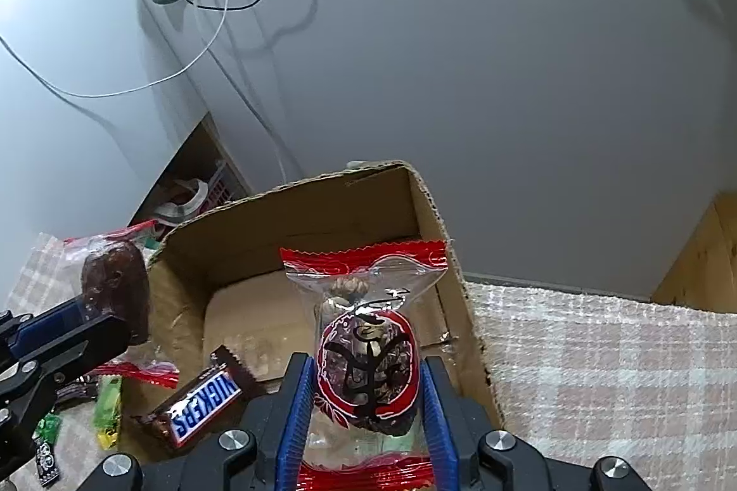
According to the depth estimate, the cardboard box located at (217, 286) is 10.3 inches from the camera.
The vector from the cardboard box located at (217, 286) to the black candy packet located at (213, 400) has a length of 3.8 inches.
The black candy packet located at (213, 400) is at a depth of 7.3 inches.
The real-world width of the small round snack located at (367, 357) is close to 1.2 inches.
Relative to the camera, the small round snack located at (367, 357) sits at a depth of 4.4 inches.
